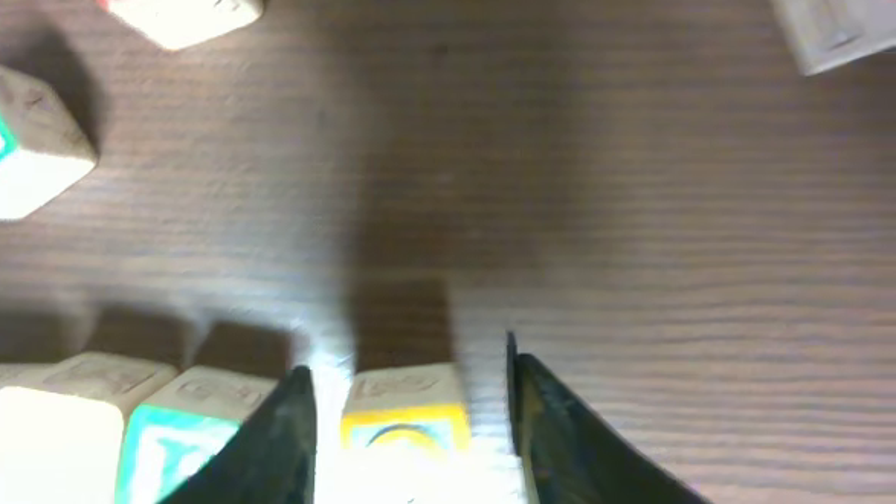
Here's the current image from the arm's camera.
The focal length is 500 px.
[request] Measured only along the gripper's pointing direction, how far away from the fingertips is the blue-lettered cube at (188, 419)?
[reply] 1.2 centimeters
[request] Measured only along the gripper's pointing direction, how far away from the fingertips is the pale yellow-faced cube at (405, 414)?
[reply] 1.2 centimeters
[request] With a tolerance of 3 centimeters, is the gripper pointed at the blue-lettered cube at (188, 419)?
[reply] no
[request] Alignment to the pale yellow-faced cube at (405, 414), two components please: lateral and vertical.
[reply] right: 0.1 centimeters / down: 1.3 centimeters
